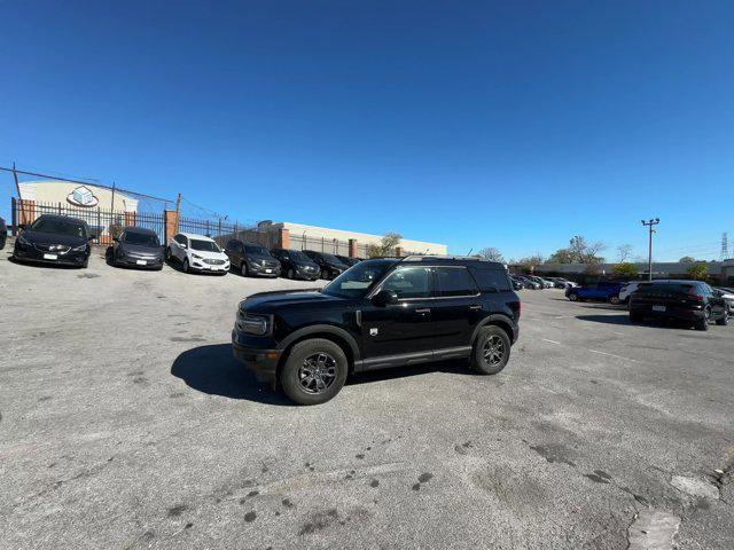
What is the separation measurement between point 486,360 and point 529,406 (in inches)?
45.2

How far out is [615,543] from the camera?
2.23m

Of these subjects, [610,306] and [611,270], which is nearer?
[610,306]

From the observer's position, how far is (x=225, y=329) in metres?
7.66

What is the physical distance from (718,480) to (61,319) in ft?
33.6

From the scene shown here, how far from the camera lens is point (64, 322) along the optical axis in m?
7.34

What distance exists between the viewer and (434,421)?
3811mm

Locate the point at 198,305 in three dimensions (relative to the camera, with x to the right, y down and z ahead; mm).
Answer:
(-4774, 864, 10500)

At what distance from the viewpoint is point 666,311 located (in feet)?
39.3

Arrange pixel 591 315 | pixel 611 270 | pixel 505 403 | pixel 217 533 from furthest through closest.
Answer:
pixel 611 270
pixel 591 315
pixel 505 403
pixel 217 533

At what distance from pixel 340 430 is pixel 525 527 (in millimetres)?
1731

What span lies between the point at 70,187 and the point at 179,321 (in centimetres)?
2999

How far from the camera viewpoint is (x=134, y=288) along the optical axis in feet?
40.0

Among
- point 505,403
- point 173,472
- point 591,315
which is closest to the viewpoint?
point 173,472

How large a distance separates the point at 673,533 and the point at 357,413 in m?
2.58

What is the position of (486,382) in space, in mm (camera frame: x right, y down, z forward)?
(1676, 1500, 5168)

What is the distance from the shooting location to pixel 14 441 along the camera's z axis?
9.91 ft

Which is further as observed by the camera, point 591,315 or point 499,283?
point 591,315

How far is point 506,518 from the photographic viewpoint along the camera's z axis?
2.41 m

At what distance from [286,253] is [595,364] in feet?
52.5

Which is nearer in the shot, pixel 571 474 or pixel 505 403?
pixel 571 474

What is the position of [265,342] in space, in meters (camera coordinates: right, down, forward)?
(-1.09, 0.72, 3.96)

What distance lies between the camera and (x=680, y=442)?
3566 millimetres
